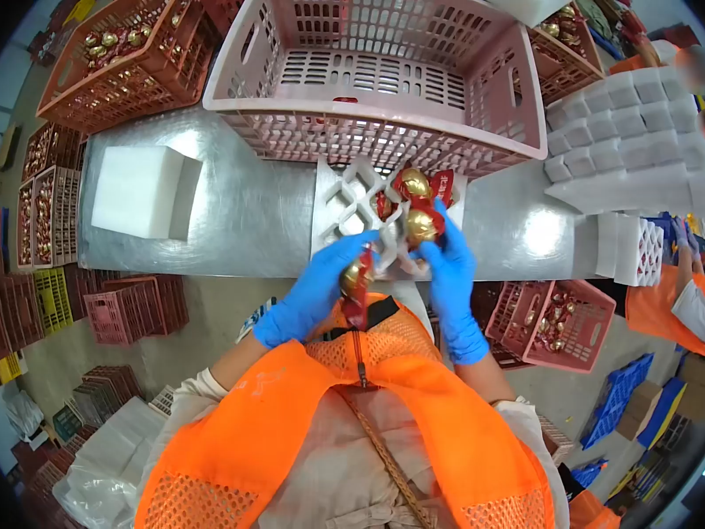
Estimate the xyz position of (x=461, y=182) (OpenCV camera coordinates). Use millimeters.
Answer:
(200, -150, 453)

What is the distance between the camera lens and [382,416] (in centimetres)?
20.9

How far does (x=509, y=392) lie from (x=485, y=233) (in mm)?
344

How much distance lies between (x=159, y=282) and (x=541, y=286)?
154.0 cm

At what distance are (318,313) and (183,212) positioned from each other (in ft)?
1.30

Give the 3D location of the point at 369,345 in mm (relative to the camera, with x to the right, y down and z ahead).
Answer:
(19, 94, 305)

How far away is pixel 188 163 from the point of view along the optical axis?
475 millimetres

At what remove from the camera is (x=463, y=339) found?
325 mm

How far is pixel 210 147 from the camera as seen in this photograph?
48.7 centimetres

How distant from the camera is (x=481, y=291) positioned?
39.91 inches

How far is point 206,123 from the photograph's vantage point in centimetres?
48.0

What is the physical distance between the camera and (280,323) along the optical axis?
0.32m

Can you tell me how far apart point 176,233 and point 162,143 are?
8.99 inches

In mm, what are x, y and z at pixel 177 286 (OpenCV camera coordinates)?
(-910, 115, 1191)

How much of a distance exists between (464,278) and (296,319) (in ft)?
0.69

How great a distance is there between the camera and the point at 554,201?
1.778 ft

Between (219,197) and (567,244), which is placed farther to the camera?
(567,244)

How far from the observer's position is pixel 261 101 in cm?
25.7

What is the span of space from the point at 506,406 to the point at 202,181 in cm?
69.2
